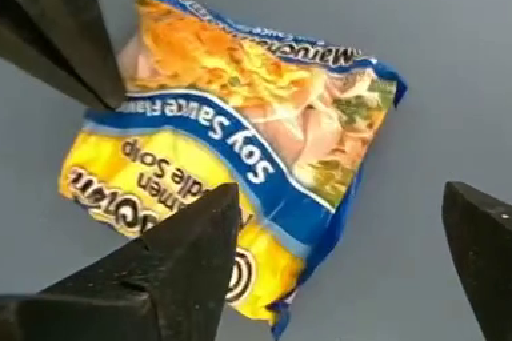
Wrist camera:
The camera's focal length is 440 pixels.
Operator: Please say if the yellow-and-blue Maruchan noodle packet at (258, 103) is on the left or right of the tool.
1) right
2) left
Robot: 2
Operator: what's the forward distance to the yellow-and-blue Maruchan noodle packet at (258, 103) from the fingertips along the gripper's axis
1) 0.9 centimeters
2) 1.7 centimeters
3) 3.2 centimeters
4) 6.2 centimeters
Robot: 4
